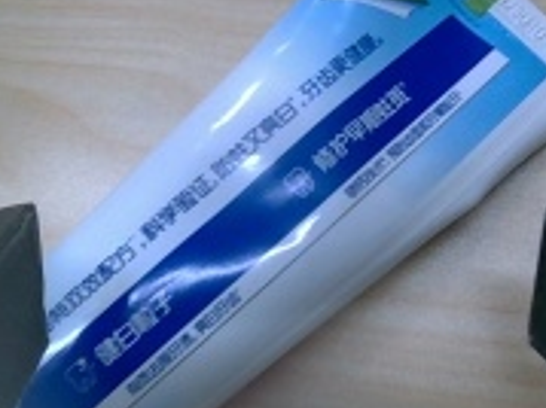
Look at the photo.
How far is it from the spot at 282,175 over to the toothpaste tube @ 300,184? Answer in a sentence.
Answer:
The real-world distance between the spot at 282,175 and the toothpaste tube @ 300,184 is approximately 0.4 cm.
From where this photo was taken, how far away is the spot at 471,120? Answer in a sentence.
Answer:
The z-distance from the camera to the spot at 471,120 is 12.5 cm.
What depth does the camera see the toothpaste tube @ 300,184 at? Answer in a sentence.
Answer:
The toothpaste tube @ 300,184 has a depth from the camera of 11.5 cm.
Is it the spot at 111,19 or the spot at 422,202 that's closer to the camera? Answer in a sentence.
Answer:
Out of the spot at 111,19 and the spot at 422,202, closest to the camera is the spot at 422,202.
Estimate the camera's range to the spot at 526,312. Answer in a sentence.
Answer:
The range from the camera to the spot at 526,312 is 12.6 cm.
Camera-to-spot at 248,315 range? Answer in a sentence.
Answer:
From where the picture was taken, the spot at 248,315 is about 11.0 cm away.
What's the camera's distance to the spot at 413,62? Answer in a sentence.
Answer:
Measured from the camera, the spot at 413,62 is 12.7 cm away.
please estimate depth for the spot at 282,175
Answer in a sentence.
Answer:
In this image, the depth of the spot at 282,175 is roughly 11.6 cm.
